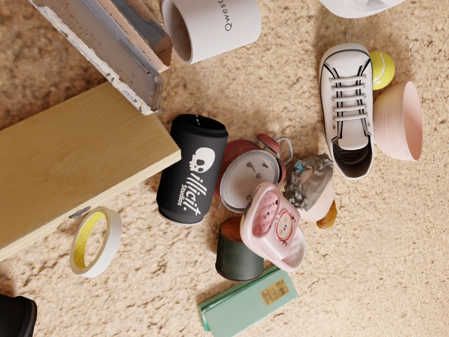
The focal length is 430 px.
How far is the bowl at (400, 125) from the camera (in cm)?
80.6
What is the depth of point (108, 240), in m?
0.564
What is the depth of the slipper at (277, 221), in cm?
68.8
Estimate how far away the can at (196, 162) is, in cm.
61.6
